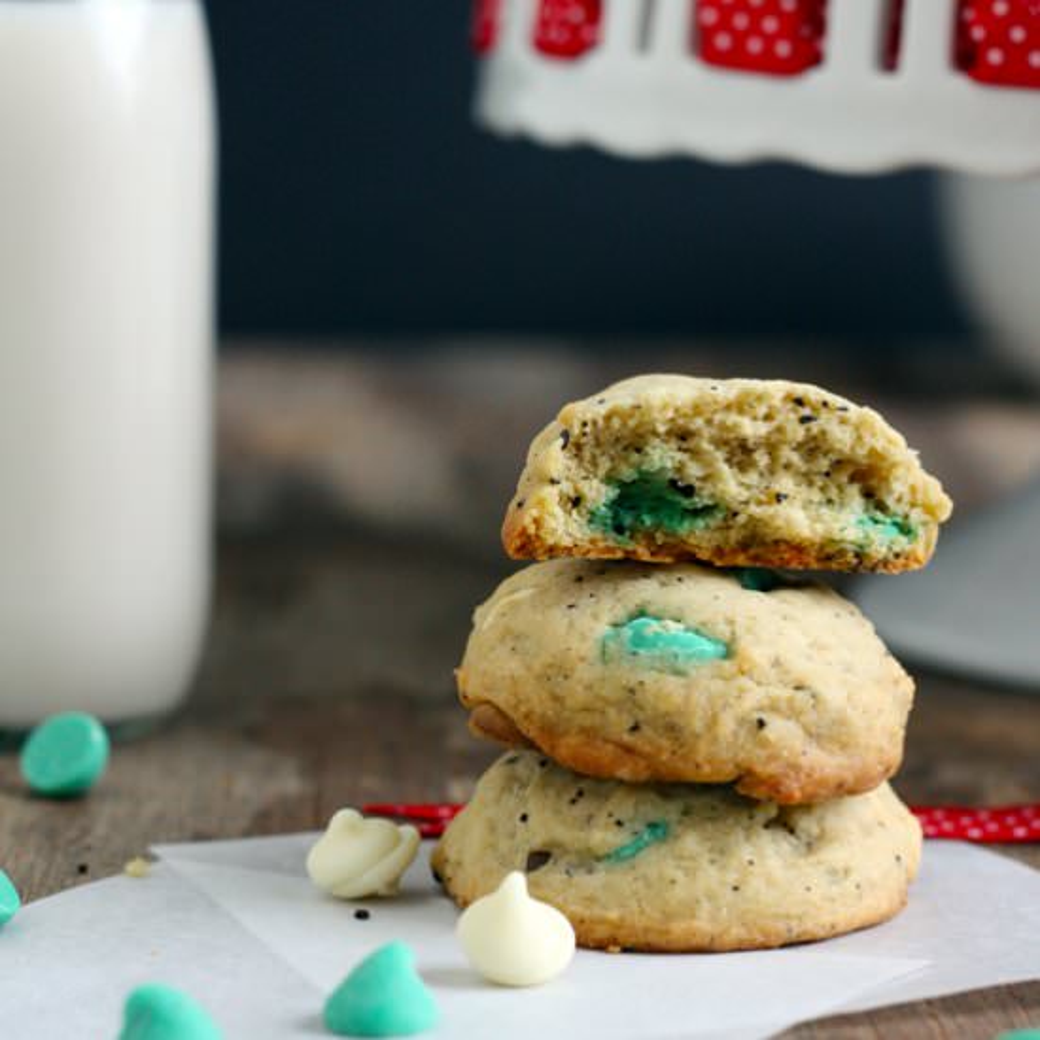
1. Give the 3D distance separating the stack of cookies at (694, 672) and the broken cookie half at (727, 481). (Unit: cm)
My estimate is 2.3 centimetres.
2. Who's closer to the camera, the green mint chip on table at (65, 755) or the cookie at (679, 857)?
The cookie sits closer.
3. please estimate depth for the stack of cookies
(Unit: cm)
Looks like 37.0 centimetres.
